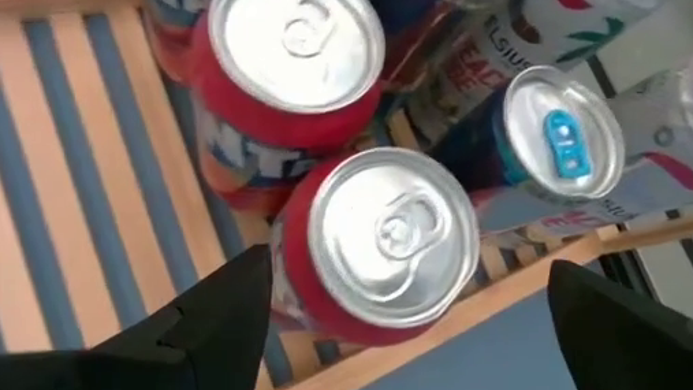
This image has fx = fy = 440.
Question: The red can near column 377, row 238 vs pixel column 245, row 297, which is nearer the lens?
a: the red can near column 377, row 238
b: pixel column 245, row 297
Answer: b: pixel column 245, row 297

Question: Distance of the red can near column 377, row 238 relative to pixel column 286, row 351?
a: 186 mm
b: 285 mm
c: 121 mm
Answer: c: 121 mm

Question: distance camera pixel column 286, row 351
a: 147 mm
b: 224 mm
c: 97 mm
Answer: b: 224 mm

